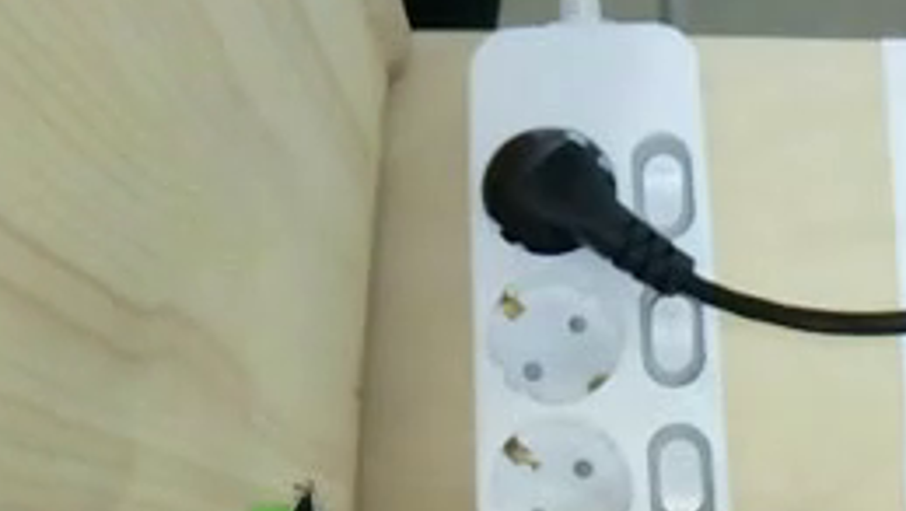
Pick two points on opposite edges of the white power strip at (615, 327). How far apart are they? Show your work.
Physical size ≈ 6.8 cm
Opposite edges: (473, 331), (717, 325)
Apparent size = sqrt((717 - 473)^2 + (331 - 325)^2) = 244 px
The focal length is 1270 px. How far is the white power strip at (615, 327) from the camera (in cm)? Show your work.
Distance = focal length * physical size / apparent size = 1270 * 6.8 / 244 = 35.4 cm
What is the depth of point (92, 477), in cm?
16.6
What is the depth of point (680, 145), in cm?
36.7
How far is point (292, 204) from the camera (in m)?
0.29
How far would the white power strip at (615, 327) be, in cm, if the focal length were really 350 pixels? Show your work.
Distance = focal length * physical size / apparent size = 350 * 6.8 / 244 = 9.8 cm
